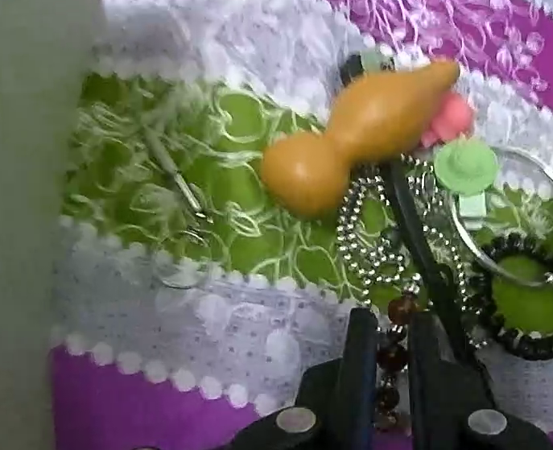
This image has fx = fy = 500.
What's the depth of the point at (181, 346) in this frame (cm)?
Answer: About 15.0 cm.
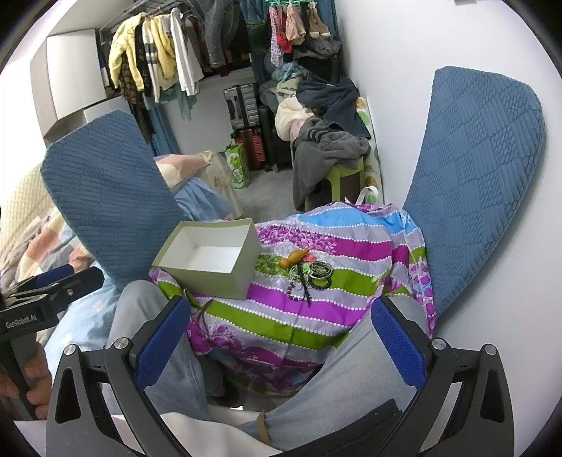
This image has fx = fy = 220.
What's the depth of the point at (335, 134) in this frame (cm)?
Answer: About 91.1 cm.
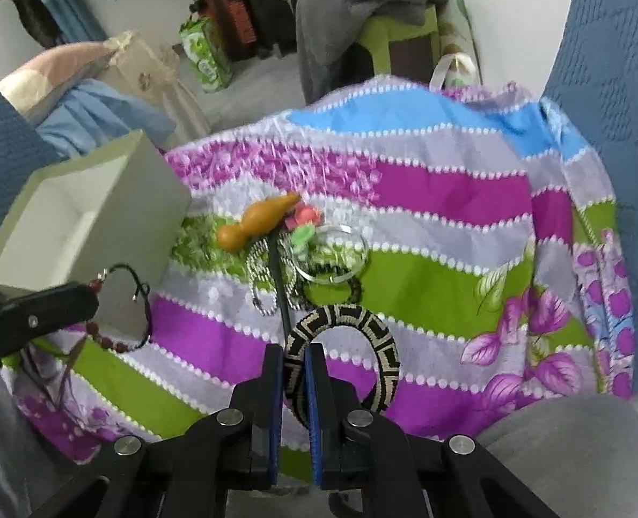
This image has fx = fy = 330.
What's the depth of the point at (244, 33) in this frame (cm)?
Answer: About 136.6 cm.
